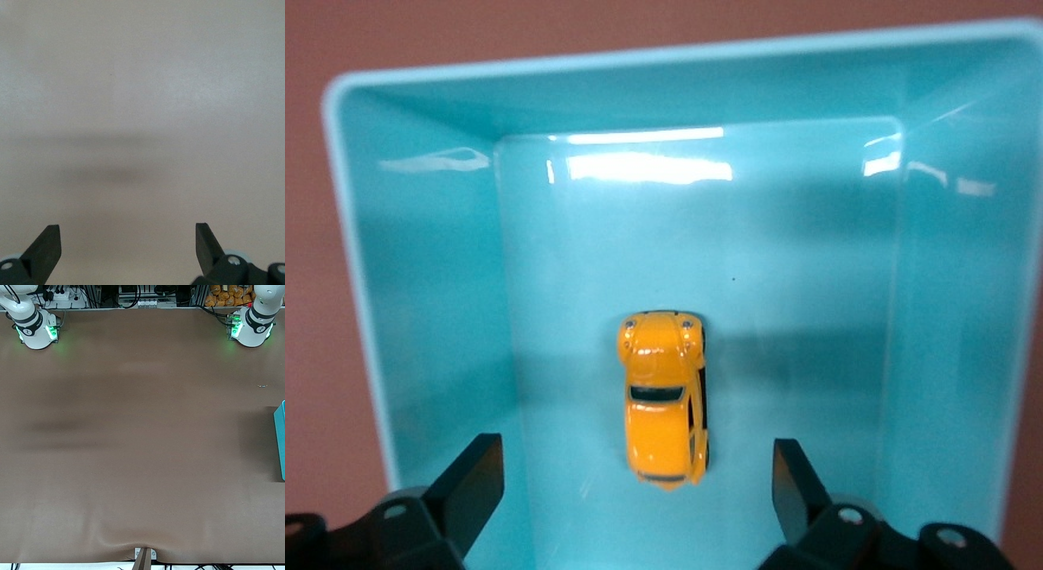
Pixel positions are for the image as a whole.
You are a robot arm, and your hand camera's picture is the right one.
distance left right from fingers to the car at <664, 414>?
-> Right 0.9 centimetres.
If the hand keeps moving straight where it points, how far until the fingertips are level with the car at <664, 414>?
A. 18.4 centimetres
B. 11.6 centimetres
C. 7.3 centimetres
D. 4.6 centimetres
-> C
